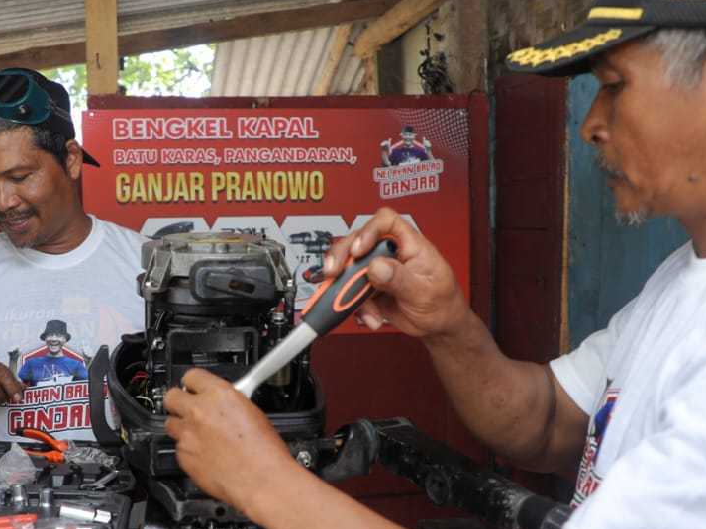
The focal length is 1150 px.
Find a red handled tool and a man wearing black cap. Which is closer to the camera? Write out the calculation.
Red handled tool: at (319, 315), depth ≈ 112.9 cm
Man wearing black cap: at (28, 307), depth ≈ 192.7 cm
Compare the depths: 112.9 < 192.7
Closer: red handled tool
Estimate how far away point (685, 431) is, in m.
0.886
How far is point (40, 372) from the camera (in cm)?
185.8
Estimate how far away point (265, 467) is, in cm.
99.5
